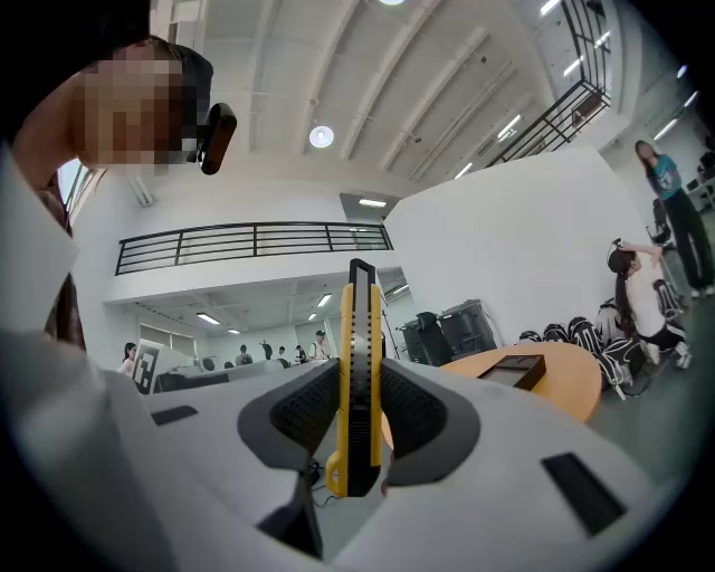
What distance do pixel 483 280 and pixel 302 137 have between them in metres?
5.768

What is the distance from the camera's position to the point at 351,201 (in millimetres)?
5697

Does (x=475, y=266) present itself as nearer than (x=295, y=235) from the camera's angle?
Yes

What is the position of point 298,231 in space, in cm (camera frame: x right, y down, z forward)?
(-138.6, -112.8, 365.4)

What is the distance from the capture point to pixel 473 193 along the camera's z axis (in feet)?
7.606

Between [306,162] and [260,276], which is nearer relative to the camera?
[260,276]

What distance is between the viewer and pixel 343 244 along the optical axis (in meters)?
4.050

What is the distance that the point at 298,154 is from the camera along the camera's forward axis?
453.2cm

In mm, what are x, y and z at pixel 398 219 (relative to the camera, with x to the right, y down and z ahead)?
(988, -1564, 4084)

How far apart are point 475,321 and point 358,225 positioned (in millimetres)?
3523

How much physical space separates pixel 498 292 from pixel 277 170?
599.8cm

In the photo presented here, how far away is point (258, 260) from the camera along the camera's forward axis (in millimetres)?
2830

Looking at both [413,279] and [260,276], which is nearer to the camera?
[260,276]

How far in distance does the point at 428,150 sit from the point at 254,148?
19.797 ft

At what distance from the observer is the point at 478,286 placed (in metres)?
2.464

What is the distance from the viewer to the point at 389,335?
2.966 metres

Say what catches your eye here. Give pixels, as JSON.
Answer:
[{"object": "utility knife", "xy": [361, 318]}]

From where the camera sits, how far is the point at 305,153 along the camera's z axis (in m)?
4.603
